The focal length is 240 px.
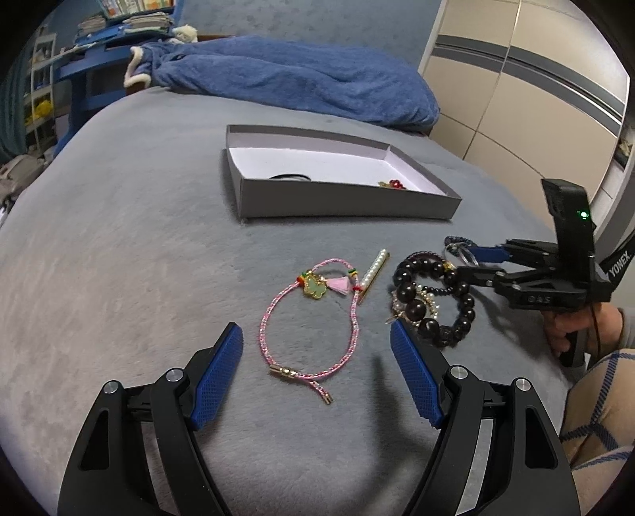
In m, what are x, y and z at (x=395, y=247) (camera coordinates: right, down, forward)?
(0.072, -0.014, 0.221)

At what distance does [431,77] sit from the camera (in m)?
1.444

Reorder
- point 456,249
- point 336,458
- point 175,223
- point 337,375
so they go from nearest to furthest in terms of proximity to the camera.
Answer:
point 336,458, point 337,375, point 175,223, point 456,249

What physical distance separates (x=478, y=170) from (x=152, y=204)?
1.066 m

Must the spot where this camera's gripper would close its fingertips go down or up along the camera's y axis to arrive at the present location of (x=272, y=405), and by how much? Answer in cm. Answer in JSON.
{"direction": "down", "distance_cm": 3.2}

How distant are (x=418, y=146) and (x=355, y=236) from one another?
739 millimetres

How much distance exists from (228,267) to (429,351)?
128 mm

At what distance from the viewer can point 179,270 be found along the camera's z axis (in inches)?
5.54

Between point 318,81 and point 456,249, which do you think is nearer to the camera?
point 456,249

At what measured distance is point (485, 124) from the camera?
1129mm

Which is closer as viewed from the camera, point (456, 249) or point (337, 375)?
point (337, 375)

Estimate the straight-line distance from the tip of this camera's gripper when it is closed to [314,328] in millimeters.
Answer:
8

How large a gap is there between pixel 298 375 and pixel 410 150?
2.367ft

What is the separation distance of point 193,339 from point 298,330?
59 mm

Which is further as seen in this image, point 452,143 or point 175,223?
point 452,143

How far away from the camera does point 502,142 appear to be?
3.443 ft

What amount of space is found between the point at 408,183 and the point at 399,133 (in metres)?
0.645

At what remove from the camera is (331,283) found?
0.535 feet

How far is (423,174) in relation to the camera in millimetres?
354

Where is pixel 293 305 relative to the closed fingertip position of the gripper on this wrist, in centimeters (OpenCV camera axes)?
(-1.5, -0.9, 1.6)

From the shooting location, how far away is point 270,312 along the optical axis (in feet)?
0.453

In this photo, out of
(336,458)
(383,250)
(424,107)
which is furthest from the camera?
(424,107)

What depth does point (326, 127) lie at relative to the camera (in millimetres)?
560

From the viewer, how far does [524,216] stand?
538mm

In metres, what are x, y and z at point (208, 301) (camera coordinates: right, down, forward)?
(-0.064, 0.023, 0.132)

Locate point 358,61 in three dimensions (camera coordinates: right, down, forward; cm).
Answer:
(19.9, -98.0, 88.5)

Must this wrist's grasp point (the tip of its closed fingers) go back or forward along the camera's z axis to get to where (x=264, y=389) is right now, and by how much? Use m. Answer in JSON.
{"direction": "back", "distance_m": 0.027}
